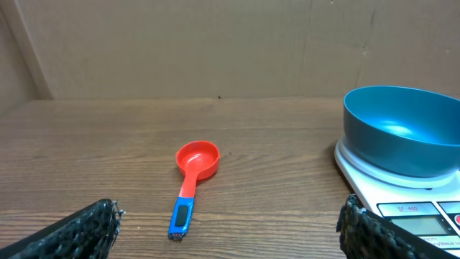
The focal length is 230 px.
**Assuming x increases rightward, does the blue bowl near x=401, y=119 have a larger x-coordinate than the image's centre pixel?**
yes

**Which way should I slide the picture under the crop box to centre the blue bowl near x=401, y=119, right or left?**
left

